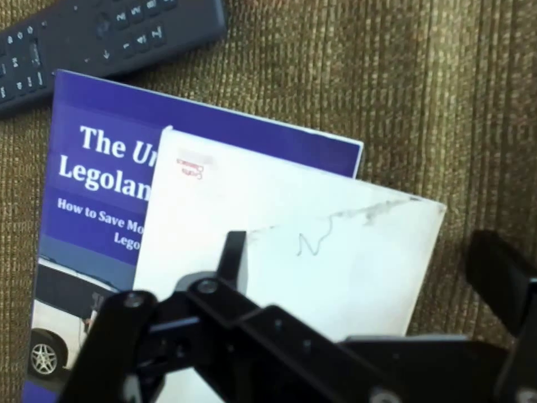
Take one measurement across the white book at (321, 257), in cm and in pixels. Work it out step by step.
Actual size ≈ 12.9 cm
Edge pixels: (147, 208), (421, 285)
Size in the image = √((421 - 147)² + (285 - 208)²) = 285 px
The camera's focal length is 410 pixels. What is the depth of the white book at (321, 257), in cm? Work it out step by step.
Distance from the camera = focal length × actual size / size in the image = 410 × 12.9 / 285 = 18.6 cm
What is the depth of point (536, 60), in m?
0.146
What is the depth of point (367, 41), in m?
0.166
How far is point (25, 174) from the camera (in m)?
0.259
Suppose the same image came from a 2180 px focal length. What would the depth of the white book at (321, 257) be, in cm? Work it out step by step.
Distance from the camera = focal length × actual size / size in the image = 2180 × 12.9 / 285 = 98.7 cm
